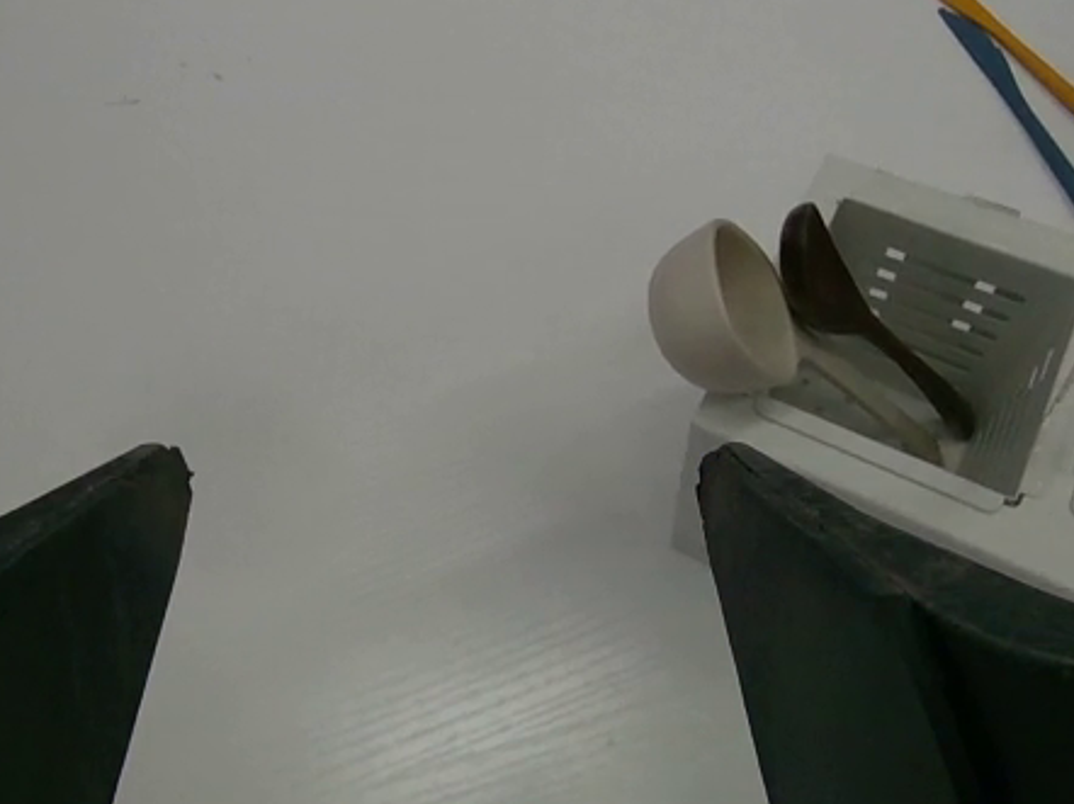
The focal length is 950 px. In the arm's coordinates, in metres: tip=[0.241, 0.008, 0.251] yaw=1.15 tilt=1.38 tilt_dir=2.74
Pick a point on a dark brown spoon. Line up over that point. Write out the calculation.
Dark brown spoon: at (824, 297)
Going straight down, the gripper lands at: (550, 689)
Offset right in the image: about 0.091 m
Offset up in the image: about 0.082 m
Image right, in the arm's axes = (cos(yaw), sin(yaw)) = (cos(1.15), sin(1.15)) = (0.408, 0.913)
Image up, in the arm's axes = (-sin(yaw), cos(yaw)) = (-0.913, 0.408)
Move = offset right * image right + offset up * image up = 0.091 * (0.408, 0.913) + 0.082 * (-0.913, 0.408) = (-0.038, 0.117) m
New position = tip + move = (0.241, 0.008) + (-0.038, 0.117) = (0.203, 0.125) m
Length of the move = sqrt((-0.038)^2 + 0.117^2) = 0.123 m
Already lined up (within 0.02 m)? 0.123 >= 0.02, so no
